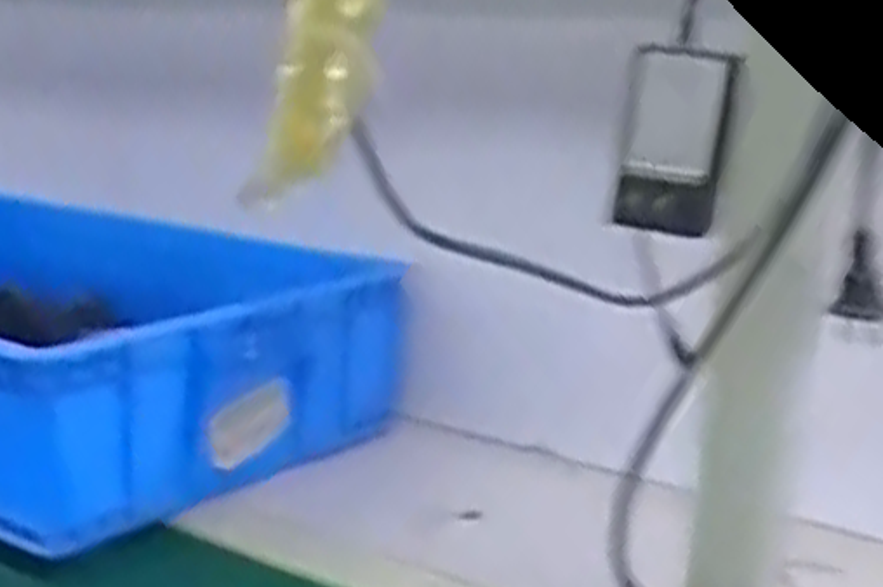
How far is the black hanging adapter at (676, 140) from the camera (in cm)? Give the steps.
Opposite edges: (689, 48), (657, 232)
Actual size ≈ 8.7 cm
Apparent size = √((689 - 657)² + (232 - 48)²) = 187 px
Focal length ≈ 1210 px
Distance from the camera = focal length × actual size / apparent size = 1210 × 8.7 / 187 = 56.3 cm
